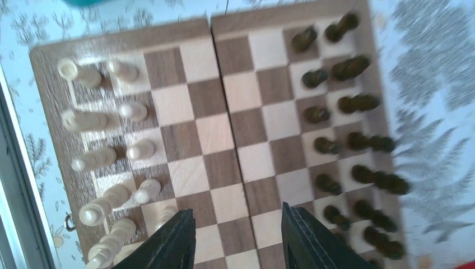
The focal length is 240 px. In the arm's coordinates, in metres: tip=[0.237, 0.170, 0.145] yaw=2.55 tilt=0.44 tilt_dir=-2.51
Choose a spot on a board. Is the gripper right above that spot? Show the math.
Board: pixel (224, 140)
Where the gripper would land: (224, 173)
Offset right in the image ≈ 0.000 m
Offset up in the image ≈ 0.028 m
Image right, in the arm's axes = (cos(yaw), sin(yaw)) = (cos(2.55), sin(2.55)) = (-0.830, 0.558)
Image up, in the arm's axes = (-sin(yaw), cos(yaw)) = (-0.558, -0.830)
Move = offset right · image right + offset up · image up = 0.000 · (-0.830, 0.558) + 0.028 · (-0.558, -0.830) = (-0.016, -0.023) m
Goal = tip + move = (0.237, 0.170) + (-0.016, -0.023) = (0.221, 0.147) m
Length of the move = √((-0.016)² + (-0.023)²) = 0.028 m
Lined up (within 0.02 m)? 0.028 ≥ 0.02, so no
